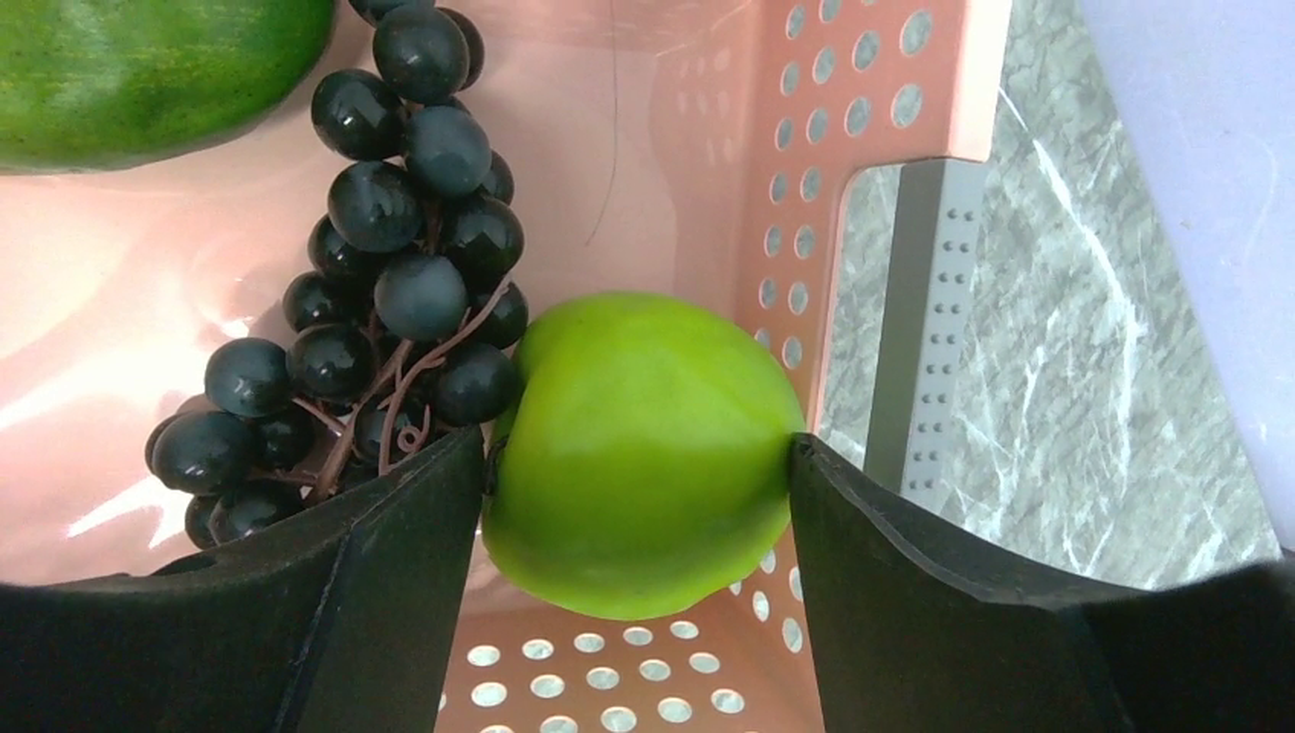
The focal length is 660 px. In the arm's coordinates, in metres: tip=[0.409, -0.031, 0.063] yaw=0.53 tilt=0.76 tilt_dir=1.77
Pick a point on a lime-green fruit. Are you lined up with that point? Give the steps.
Lime-green fruit: pixel (636, 510)
Spot straight below the gripper: (634, 446)
Offset right in the picture ≈ -0.005 m
Offset up in the picture ≈ -0.007 m
Picture right, in the arm's axes = (cos(yaw), sin(yaw)) = (cos(0.53), sin(0.53)) = (0.863, 0.506)
Picture up, in the arm's axes = (-sin(yaw), cos(yaw)) = (-0.506, 0.863)
Move = offset right × picture right + offset up × picture up = -0.005 × (0.863, 0.506) + (-0.007) × (-0.506, 0.863) = (-0.001, -0.009) m
New position = tip + move = (0.409, -0.031) + (-0.001, -0.009) = (0.408, -0.040) m
Distance to move = √((-0.001)² + (-0.009)²) = 0.009 m
Lined up (within 0.02 m)? 0.009 < 0.02, so yes
